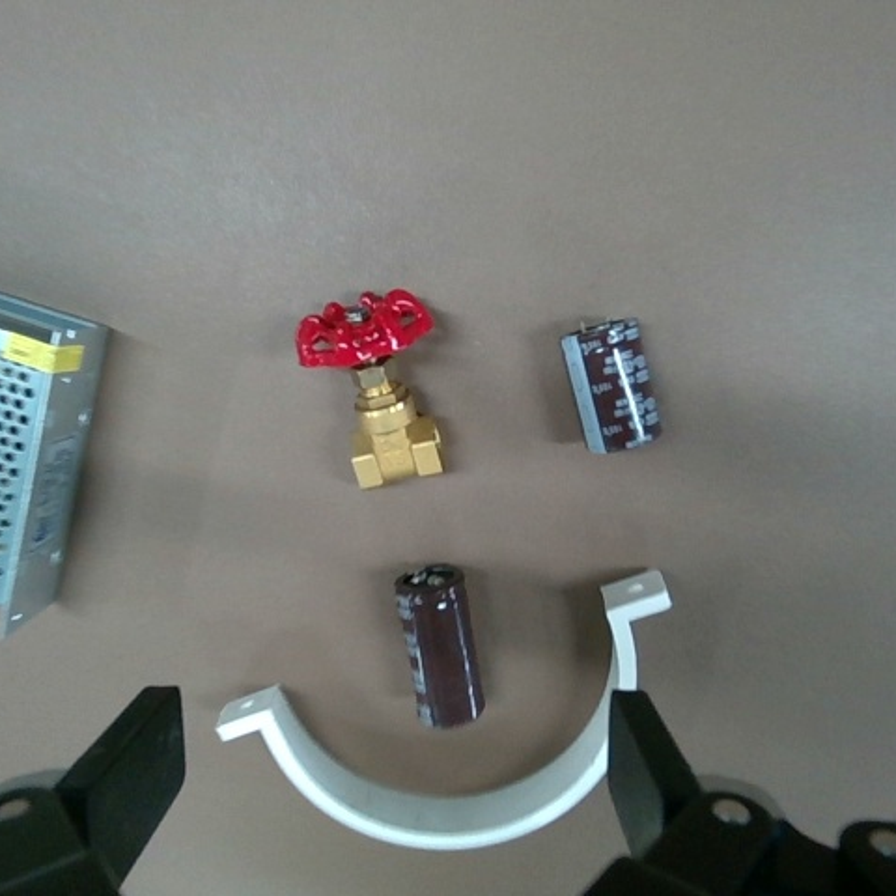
[request] From this photo, how wide is the brown electrolytic capacitor at (432, 598)? Use cm. A rough figure will do.
[reply] 3 centimetres
[request] Measure longest side of the brown electrolytic capacitor at (432, 598). Use cm. A rough figure will do.
[reply] 7 centimetres
[request] From the camera, how far is the brown electrolytic capacitor at (432, 598)? Use cm. A rough figure will do.
[reply] 29 centimetres
